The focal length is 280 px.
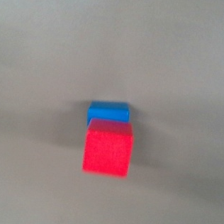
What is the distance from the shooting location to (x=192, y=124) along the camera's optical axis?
1.244 feet

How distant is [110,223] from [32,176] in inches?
5.62

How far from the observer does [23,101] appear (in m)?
0.38

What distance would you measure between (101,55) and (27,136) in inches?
6.10

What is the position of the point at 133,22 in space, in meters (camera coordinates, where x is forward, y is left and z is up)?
(0.351, -0.026, 0.110)

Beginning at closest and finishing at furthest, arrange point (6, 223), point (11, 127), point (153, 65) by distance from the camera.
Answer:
point (153, 65)
point (11, 127)
point (6, 223)

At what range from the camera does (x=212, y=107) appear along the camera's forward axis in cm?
37.4

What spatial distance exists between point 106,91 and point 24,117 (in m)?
0.12

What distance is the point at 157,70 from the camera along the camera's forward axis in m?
0.36

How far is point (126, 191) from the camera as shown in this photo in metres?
0.41

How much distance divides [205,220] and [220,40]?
0.849ft

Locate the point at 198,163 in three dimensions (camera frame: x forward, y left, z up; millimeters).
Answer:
(392, -121, -73)

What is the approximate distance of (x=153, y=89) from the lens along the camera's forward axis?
0.37 metres

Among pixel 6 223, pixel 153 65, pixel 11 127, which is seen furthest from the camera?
pixel 6 223

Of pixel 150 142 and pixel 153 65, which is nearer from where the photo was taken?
pixel 153 65

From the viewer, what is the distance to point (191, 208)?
1.342ft

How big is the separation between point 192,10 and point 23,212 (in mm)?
375

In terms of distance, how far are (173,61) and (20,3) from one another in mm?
206

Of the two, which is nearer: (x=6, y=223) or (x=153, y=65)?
(x=153, y=65)

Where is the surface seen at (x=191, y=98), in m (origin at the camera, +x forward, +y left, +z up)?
(0.371, -0.103, 0.017)

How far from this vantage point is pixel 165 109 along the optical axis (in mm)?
375

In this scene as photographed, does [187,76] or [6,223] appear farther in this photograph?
[6,223]

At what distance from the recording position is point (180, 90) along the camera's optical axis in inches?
14.53
